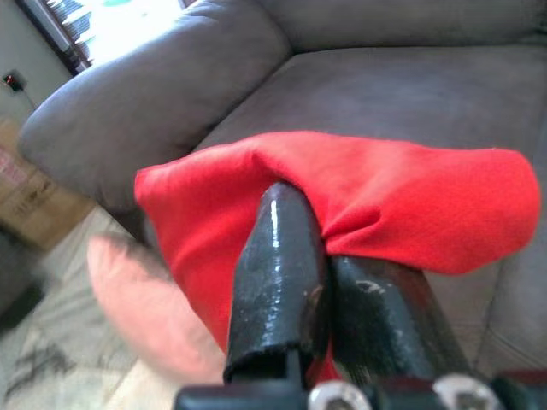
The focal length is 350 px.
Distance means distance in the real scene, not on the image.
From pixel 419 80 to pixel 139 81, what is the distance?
454 millimetres

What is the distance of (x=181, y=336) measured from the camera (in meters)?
0.522

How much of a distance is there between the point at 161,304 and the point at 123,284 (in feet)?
0.342

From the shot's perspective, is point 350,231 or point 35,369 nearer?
point 350,231

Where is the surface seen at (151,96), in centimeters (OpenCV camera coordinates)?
(-20.4, -16.9, 57.4)

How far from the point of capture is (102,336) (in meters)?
0.917

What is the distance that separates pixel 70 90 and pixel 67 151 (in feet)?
0.429

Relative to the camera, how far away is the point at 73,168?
51.8 cm

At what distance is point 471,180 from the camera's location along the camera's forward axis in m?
0.061

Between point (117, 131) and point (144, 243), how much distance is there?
0.633 ft

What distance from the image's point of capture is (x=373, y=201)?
0.196ft

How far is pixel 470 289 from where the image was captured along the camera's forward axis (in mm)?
329

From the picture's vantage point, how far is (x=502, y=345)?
0.309 meters

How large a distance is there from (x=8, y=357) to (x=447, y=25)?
4.347 feet

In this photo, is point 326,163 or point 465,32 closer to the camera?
point 326,163

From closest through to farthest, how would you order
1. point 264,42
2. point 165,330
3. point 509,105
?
1. point 509,105
2. point 165,330
3. point 264,42

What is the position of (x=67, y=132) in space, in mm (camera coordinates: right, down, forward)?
(-318, -100, 528)

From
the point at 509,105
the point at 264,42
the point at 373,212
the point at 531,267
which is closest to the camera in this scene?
the point at 373,212

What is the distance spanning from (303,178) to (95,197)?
529mm

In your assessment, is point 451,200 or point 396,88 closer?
point 451,200

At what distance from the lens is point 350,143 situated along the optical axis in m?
0.081

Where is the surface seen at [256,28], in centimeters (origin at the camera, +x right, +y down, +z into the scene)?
(-3.8, -38.8, 78.7)

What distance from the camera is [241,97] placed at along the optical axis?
697 mm
